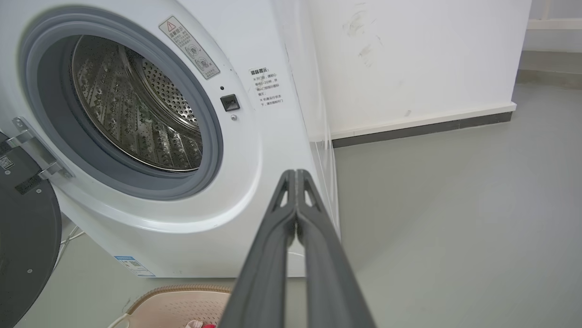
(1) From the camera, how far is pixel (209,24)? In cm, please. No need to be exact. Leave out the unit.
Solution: 25
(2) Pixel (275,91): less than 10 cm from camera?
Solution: no
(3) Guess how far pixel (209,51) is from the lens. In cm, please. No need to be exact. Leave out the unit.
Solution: 29
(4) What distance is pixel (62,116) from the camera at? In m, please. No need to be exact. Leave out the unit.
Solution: 0.42
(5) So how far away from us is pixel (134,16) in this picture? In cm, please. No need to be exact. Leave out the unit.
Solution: 27
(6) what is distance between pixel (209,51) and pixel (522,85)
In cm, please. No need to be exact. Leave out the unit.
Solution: 137
